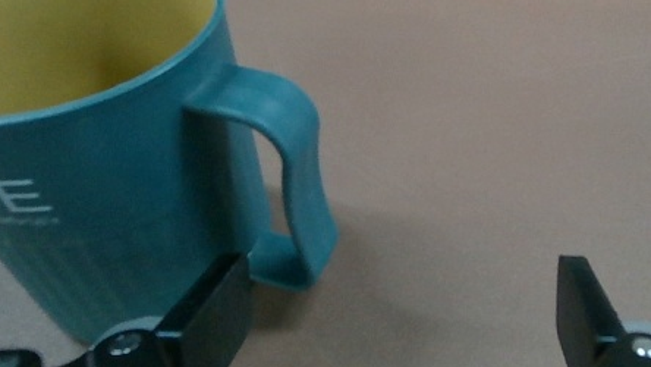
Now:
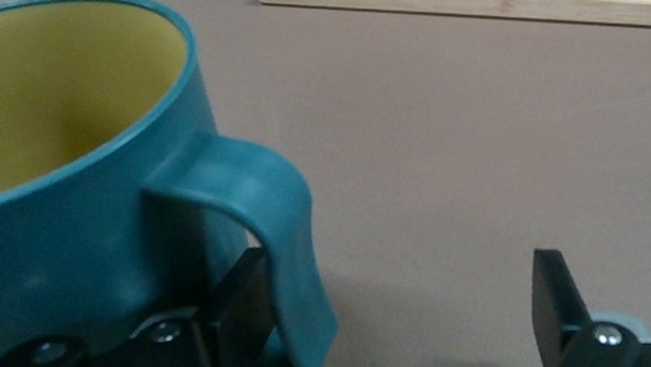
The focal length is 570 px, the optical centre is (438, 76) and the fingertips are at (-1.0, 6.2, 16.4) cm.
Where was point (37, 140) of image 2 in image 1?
[77, 73]
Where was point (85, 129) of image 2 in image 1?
[119, 67]
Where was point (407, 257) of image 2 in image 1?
[400, 190]
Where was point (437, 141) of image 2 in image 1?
[430, 93]
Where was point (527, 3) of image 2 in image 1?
out of view
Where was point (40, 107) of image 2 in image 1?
[81, 45]
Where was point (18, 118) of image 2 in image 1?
[62, 52]
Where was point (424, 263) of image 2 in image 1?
[414, 195]
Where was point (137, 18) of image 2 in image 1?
out of view
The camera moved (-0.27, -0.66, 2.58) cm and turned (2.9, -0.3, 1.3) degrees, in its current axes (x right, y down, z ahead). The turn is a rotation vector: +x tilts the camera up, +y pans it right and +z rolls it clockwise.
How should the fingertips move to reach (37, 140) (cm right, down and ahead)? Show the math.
Same point in image 1: (77, 73)
Lens distortion: small
With the camera's turn undone = (77, 73) rotated by (-2.9, 0.3, -1.3) degrees = (81, 110)
Disparity in x = 81 - 37 = 44 px
Pixels from centre = 81 - 438 = -357 px
Depth = (focal length * move right - pixels from centre * move ahead) / disparity = (570 * (-0.27) - (-357) * 2.58) / 44 = (-153.9 - (-921.06)) / 44 = 767.16 / 44 = 17.4 cm
Right of the camera ~ -12.4 cm
Down from the camera ~ 2.0 cm
From the fingertips = (right, down, depth) - fingertips = (-12.4, 2.0, 17.4) - (-1.0, 6.2, 16.4) = (-11.4, -4.2, 1.0) cm
Would the fingertips close on that exact spot? no
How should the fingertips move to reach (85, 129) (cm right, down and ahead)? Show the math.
Same point in image 1: (119, 67)
Lens distortion: small
With the camera's turn undone = (119, 67) rotated by (-2.9, 0.3, -1.3) degrees = (123, 103)
Disparity in x = 123 - 85 = 38 px
Pixels from centre = 123 - 438 = -315 px
Depth = (focal length * move right - pixels from centre * move ahead) / disparity = (570 * (-0.27) - (-315) * 2.58) / 38 = (-153.9 - (-812.7)) / 38 = 658.8 / 38 = 17.3 cm
Right of the camera = (x - centre x) * depth / focal length = (85 - 438) * 17.3 / 570 = -10.7 cm
Down from the camera = (y - centre y) * depth / focal length = (129 - 76) * 17.3 / 570 = 1.6 cm
From the fingertips = (right, down, depth) - fingertips = (-10.7, 1.6, 17.3) - (-1.0, 6.2, 16.4) = (-9.7, -4.6, 0.9) cm
Would the fingertips close on that exact spot? no
